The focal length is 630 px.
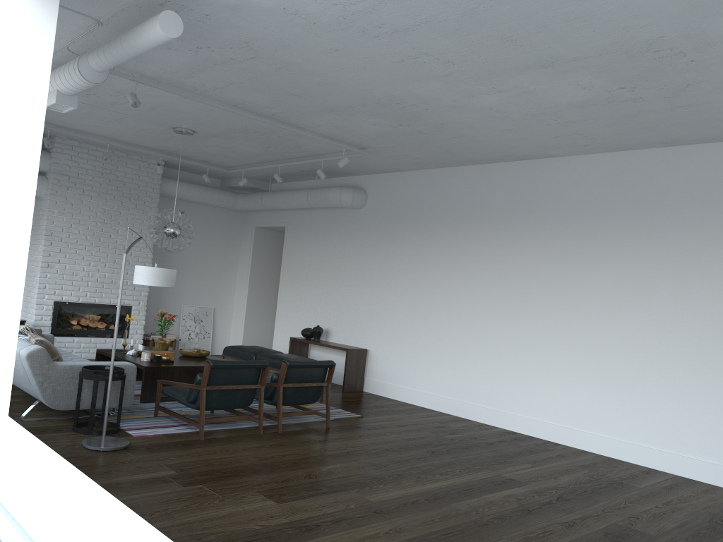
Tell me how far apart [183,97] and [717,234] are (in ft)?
17.8

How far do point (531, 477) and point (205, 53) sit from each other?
4477mm

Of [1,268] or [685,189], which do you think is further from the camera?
[685,189]

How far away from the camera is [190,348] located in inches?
310

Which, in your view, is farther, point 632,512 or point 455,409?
point 455,409

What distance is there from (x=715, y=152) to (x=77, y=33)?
19.1ft

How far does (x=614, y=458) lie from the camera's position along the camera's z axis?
6.43m

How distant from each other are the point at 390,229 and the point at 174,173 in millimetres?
4245

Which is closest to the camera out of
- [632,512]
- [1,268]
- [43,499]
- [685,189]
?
[43,499]

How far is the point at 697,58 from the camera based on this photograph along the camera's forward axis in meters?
4.22

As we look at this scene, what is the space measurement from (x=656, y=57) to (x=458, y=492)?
3.41 meters

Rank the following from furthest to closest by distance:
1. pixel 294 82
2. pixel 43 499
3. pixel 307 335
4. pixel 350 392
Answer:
pixel 307 335
pixel 350 392
pixel 294 82
pixel 43 499

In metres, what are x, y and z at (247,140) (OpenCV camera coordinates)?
(-1.47, -1.68, 8.05)

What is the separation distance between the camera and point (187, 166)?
10.5 m

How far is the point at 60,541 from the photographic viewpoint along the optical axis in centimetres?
186

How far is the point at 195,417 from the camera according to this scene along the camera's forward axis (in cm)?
626

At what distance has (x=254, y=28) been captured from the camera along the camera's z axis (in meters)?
4.49

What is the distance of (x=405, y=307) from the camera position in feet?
28.6

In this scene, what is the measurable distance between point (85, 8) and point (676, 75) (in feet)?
14.0

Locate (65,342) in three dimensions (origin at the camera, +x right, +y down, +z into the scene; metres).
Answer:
(-4.36, 1.05, 9.22)

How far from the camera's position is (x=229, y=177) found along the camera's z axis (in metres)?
11.1

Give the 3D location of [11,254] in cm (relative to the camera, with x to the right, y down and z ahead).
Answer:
(-181, -9, 324)

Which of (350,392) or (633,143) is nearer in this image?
(633,143)
